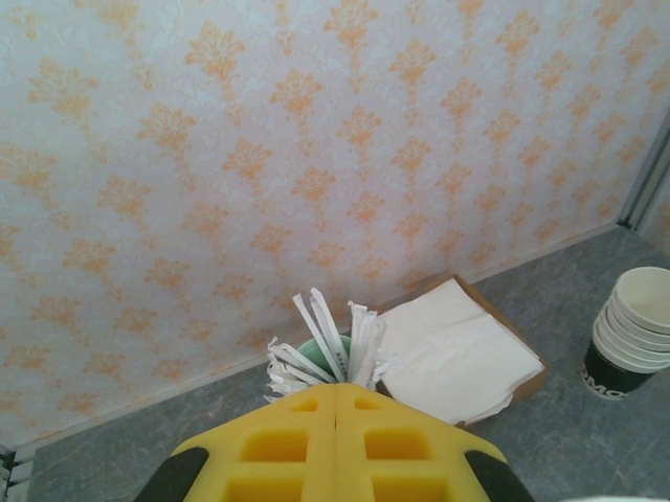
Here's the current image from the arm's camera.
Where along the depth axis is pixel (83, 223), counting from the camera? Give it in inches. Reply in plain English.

Seen from the camera, pixel (83, 223) lies at a depth of 18.3 in.

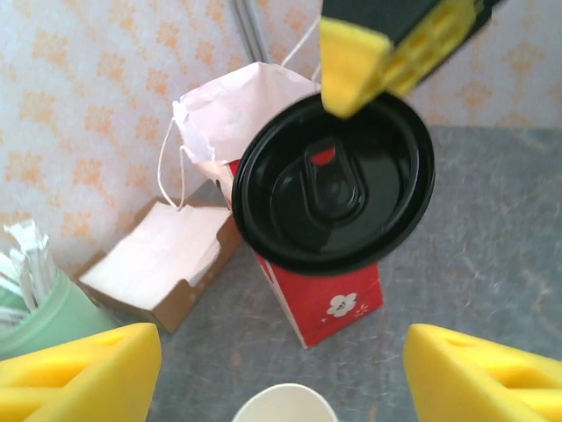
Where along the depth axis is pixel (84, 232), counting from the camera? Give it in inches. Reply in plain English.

Seen from the camera, pixel (84, 232) lies at a depth of 24.3 in.

